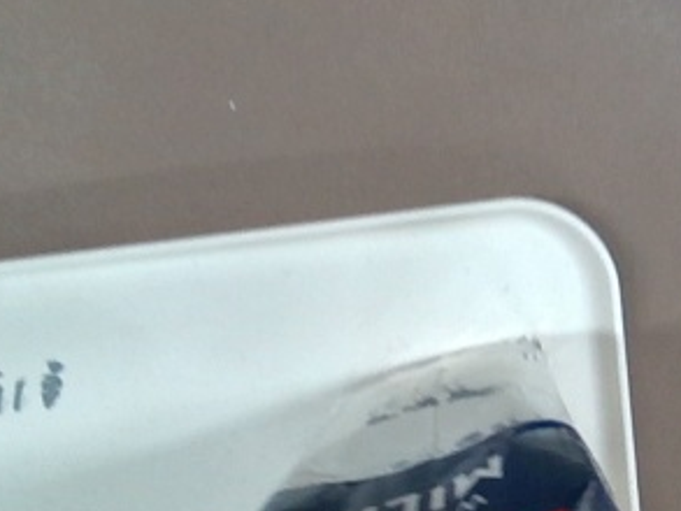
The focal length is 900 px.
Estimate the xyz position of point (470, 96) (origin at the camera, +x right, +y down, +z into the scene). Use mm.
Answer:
(43, -52, 294)

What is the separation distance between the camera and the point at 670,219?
291 mm

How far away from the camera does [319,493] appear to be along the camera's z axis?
0.19 m

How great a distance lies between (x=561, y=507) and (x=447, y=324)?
0.15 meters

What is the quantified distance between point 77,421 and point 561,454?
0.637 feet

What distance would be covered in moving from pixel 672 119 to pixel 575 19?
0.05 metres

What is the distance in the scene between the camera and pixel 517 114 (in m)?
0.29

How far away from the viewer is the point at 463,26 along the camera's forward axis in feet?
0.95

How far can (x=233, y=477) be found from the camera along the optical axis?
1.028 feet

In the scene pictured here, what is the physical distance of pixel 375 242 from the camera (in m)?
0.30

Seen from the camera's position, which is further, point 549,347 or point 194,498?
point 194,498

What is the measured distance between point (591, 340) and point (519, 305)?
0.089 feet

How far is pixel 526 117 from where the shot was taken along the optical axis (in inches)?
11.49

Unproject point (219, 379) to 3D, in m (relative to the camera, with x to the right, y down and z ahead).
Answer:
(-0.039, 0.042, 0.309)

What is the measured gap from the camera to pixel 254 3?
0.30 meters

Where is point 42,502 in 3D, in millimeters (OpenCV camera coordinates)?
(-99, 84, 323)

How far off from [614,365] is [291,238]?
11.6 centimetres

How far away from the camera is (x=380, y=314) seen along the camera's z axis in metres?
0.30

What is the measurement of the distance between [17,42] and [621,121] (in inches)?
7.76

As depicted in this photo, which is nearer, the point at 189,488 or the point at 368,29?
the point at 368,29
